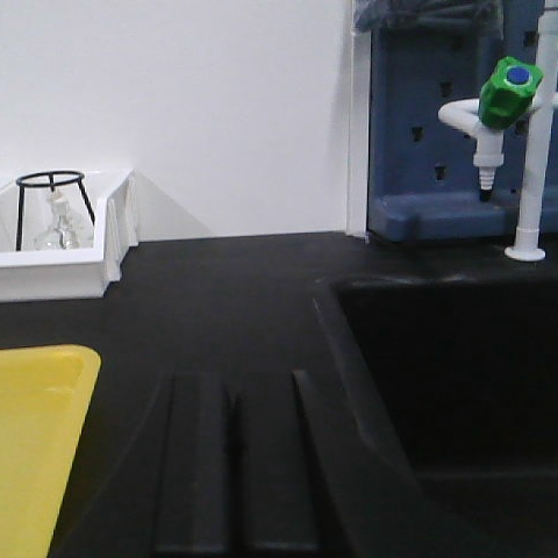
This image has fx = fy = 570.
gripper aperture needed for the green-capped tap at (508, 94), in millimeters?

Approximately 45 millimeters.

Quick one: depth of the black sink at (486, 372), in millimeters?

Approximately 699 millimeters.

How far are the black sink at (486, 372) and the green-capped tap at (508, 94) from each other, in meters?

Approximately 0.345 meters.

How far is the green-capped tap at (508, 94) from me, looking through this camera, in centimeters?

Approximately 50.8 centimeters.

